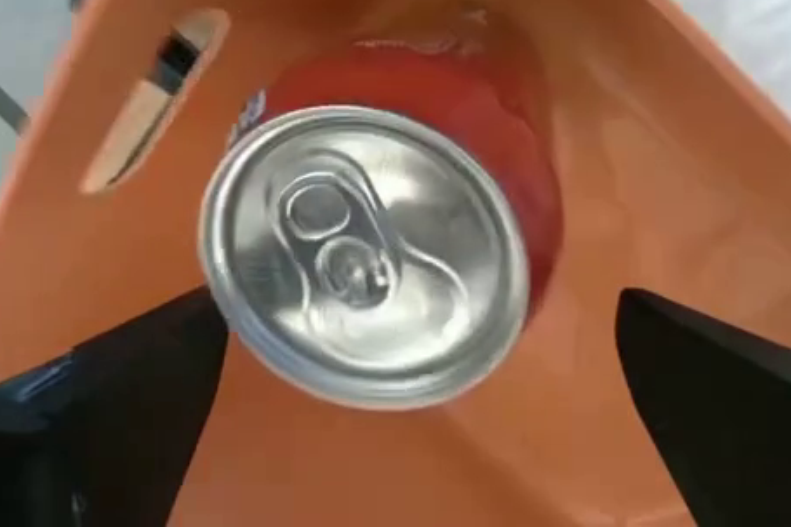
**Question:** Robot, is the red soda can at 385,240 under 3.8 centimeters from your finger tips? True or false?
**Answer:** True

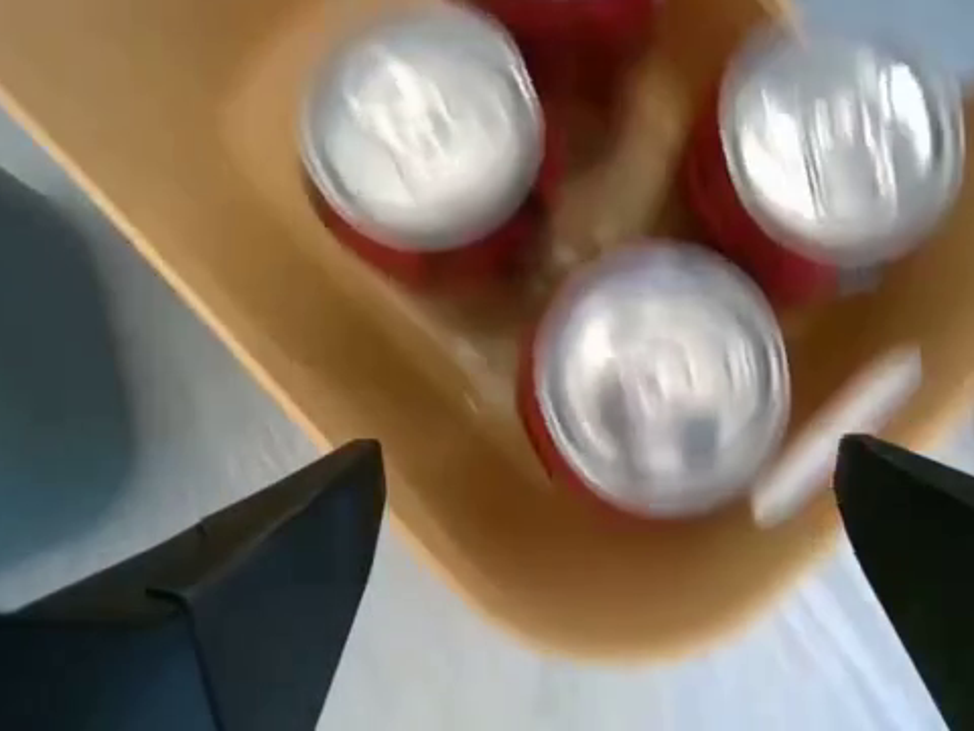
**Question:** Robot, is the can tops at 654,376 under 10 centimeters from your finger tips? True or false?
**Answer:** True

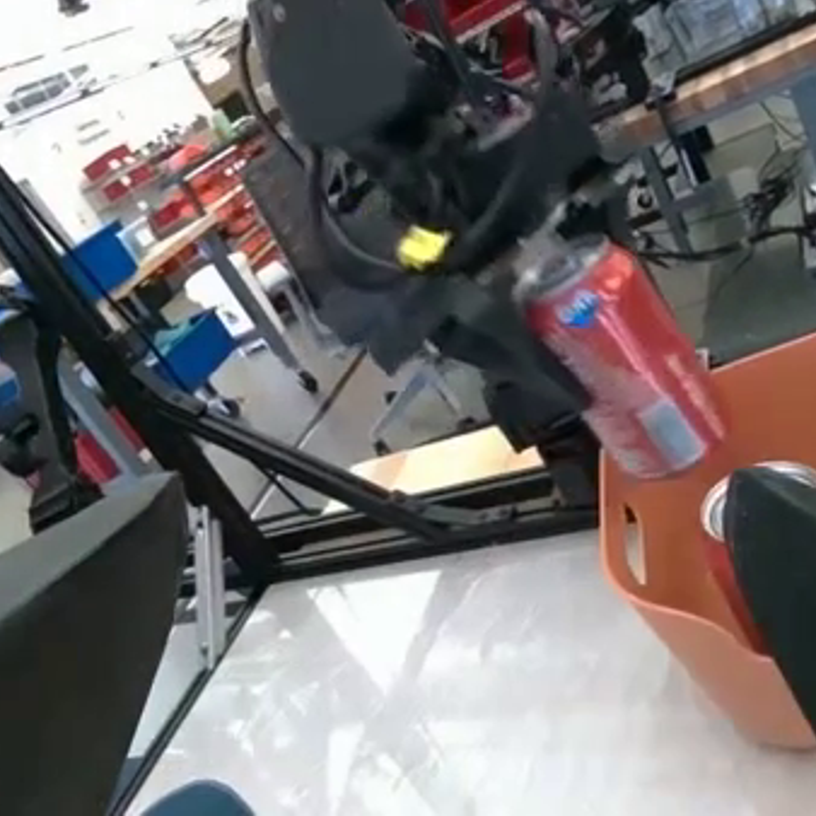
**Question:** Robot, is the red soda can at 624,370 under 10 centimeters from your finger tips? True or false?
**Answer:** False

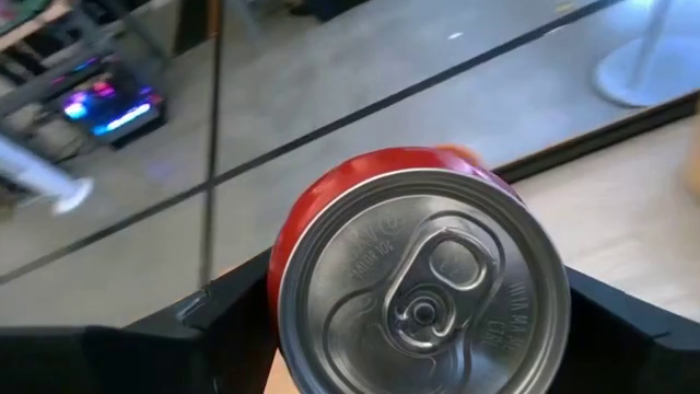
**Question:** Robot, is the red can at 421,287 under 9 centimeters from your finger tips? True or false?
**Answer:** True

